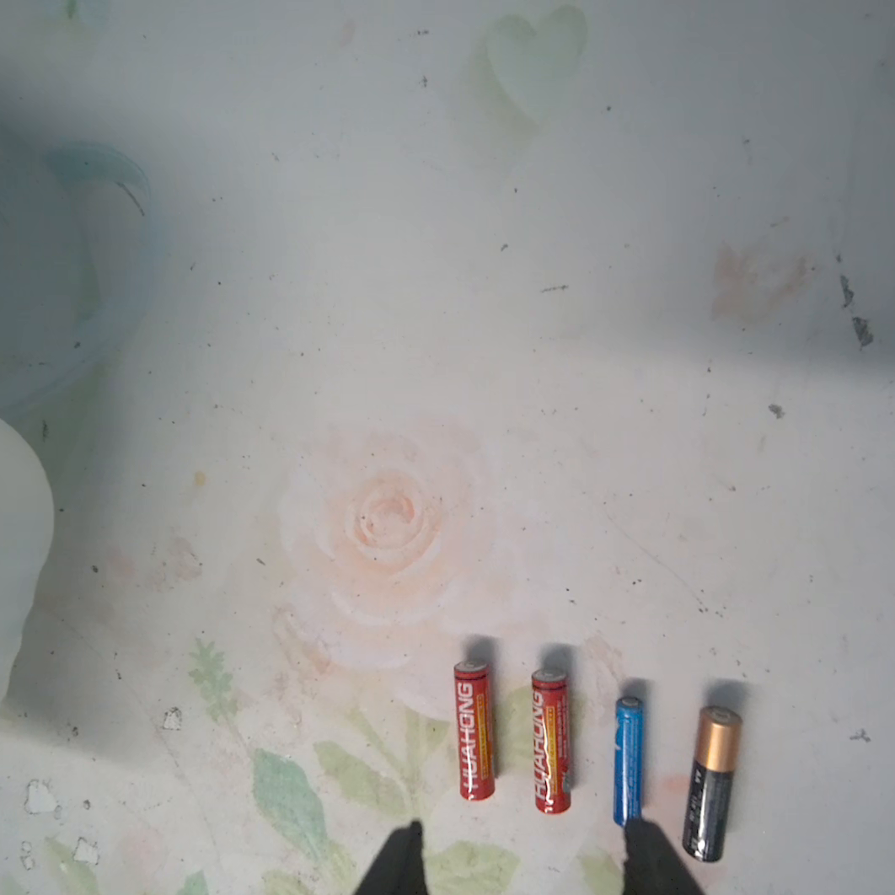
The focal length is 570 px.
Is the blue battery at 629,710 less than 30 centimeters away from the gripper tips or not? (Y/N)
Y
Left or right: where is the copper-topped battery at 718,721 relative to the jaws? Tell me briefly.
With respect to the fingers, the copper-topped battery at 718,721 is located on the right.
Would moving the gripper 3.6 centimeters in its pointing direction leave it still before the copper-topped battery at 718,721? (Y/N)
Y
